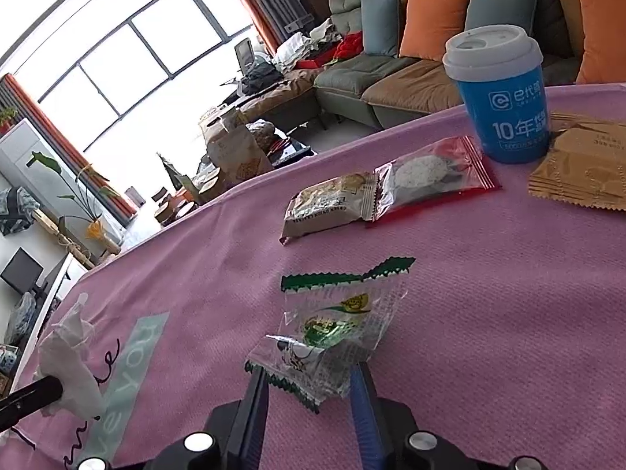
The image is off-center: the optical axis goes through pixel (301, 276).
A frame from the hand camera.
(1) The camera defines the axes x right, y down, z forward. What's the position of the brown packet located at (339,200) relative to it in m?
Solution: (0.020, -0.053, 0.208)
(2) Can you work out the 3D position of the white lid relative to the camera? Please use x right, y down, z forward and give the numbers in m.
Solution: (0.093, -0.117, 0.128)
